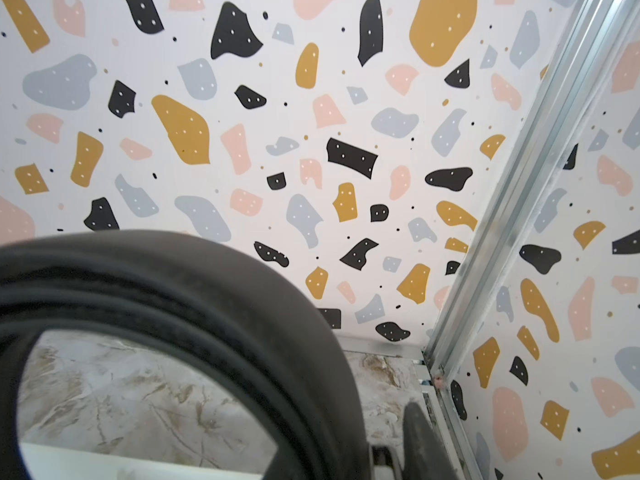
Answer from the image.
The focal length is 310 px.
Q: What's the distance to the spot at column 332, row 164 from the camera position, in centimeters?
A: 32.5 centimeters
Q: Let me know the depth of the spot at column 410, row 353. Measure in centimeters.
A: 40.5 centimeters
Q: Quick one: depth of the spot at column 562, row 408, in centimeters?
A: 22.8 centimeters
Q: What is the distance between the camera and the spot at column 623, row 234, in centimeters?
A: 20.6 centimeters
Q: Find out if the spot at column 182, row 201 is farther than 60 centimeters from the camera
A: Nope
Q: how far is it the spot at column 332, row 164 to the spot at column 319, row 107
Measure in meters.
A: 0.052 meters
